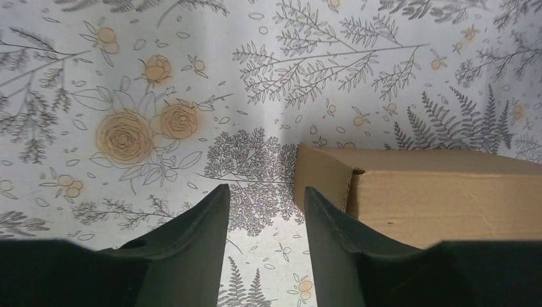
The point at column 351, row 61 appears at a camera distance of 23 centimeters.
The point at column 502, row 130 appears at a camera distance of 27 centimeters.
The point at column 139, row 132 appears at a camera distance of 20 centimeters.
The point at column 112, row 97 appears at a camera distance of 19 centimeters.
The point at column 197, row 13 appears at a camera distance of 20 centimeters.
